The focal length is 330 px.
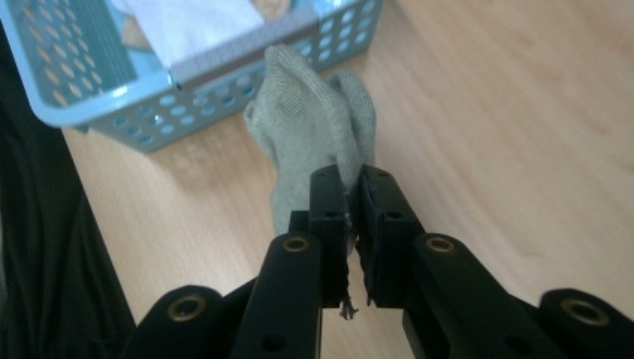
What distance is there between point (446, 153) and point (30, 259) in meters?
0.33

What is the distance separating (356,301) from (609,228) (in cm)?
18.1

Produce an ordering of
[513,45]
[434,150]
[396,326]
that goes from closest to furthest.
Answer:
[396,326]
[434,150]
[513,45]

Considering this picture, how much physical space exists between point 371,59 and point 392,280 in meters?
0.21

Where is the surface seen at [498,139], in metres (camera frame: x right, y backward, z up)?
(0.134, -0.236, 0.030)

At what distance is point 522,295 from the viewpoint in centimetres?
21.1

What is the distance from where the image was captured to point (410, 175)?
23.0 cm

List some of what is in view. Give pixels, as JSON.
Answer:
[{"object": "grey-green sock", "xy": [314, 127]}]

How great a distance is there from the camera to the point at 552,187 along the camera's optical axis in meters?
0.23

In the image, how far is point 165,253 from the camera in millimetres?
217

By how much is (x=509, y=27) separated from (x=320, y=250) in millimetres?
279

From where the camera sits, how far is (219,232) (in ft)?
0.72

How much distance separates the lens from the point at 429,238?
7.4cm

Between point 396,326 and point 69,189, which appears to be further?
point 69,189

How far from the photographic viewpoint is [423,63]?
0.824 ft

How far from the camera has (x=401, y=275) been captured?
0.08 m

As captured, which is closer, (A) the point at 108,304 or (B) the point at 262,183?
(B) the point at 262,183

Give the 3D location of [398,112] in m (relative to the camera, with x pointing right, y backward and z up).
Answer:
(0.062, -0.241, 0.050)
